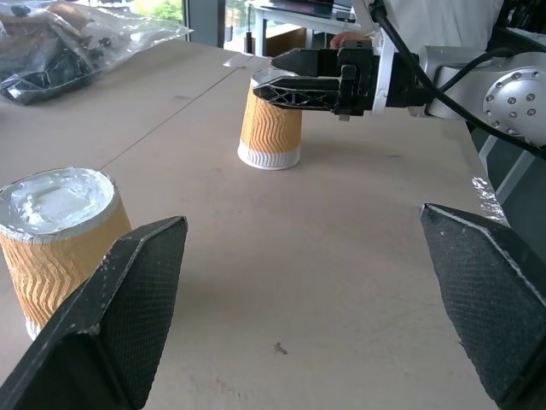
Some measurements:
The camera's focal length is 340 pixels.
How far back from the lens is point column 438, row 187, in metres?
0.363

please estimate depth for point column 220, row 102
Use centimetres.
47.7

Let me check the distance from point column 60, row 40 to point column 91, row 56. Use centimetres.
4.6

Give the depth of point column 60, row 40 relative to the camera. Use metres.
0.415

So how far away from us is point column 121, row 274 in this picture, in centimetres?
6.5

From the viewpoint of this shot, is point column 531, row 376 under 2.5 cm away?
No.

